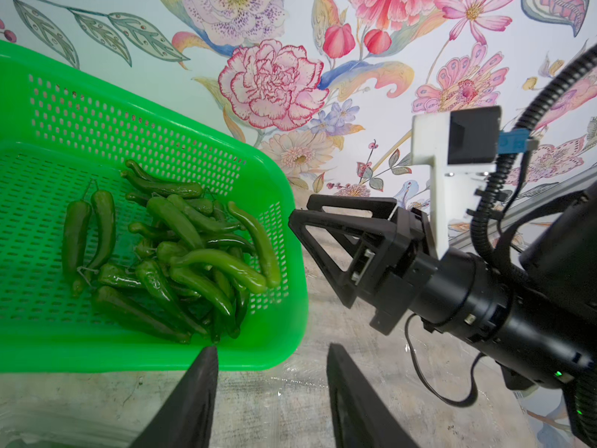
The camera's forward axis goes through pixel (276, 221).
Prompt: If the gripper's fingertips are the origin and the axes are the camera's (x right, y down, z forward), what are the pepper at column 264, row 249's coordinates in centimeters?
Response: (-1.2, -1.7, 19.5)

